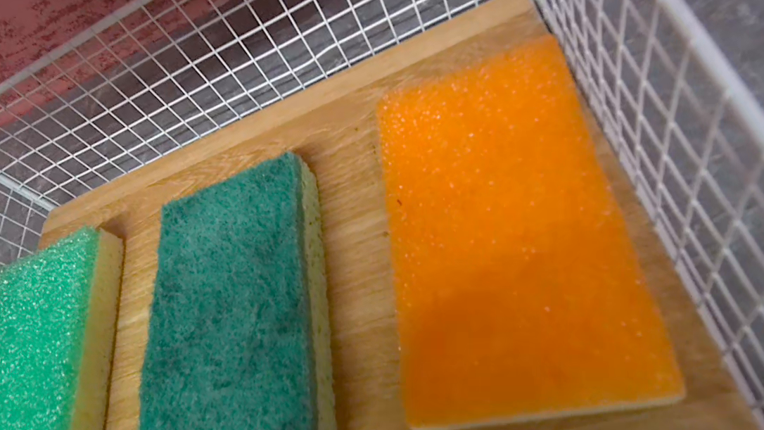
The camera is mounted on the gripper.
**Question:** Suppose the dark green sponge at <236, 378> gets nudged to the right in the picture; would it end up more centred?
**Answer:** yes

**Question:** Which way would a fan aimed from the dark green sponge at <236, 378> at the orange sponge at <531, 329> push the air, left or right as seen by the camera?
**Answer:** right

